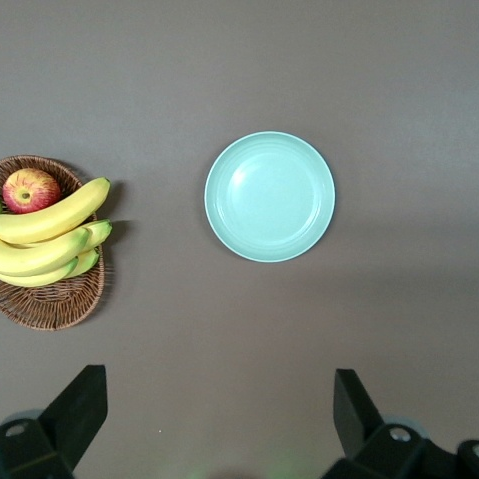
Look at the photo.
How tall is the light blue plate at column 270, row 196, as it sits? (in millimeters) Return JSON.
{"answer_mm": 20}

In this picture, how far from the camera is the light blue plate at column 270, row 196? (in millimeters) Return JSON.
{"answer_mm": 611}

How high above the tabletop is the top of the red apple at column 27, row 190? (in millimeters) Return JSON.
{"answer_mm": 75}

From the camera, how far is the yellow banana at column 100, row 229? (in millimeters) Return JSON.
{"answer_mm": 568}

